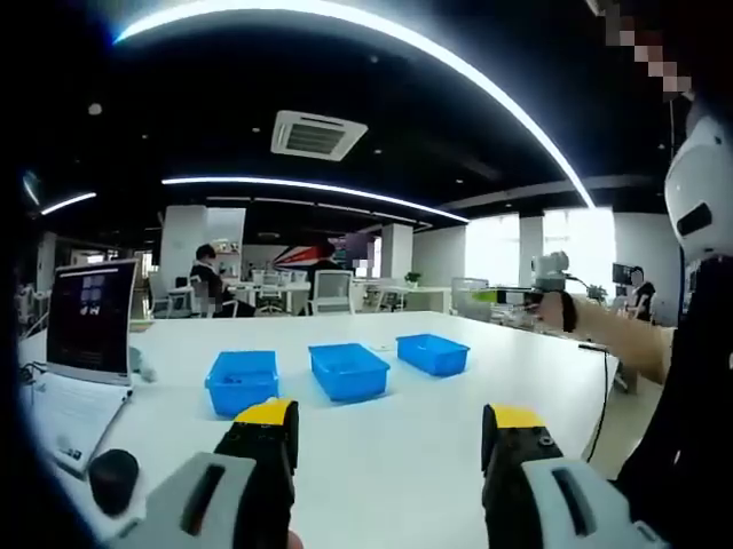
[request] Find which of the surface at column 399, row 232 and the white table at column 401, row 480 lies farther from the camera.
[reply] The surface at column 399, row 232.
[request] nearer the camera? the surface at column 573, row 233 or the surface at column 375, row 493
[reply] The surface at column 375, row 493.
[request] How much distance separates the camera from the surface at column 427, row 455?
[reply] 0.25 m.
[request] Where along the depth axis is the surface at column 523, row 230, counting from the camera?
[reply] 4.20 m.
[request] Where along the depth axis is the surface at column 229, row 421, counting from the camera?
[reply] 0.26 m.
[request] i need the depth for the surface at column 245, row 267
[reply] 4.68 m.
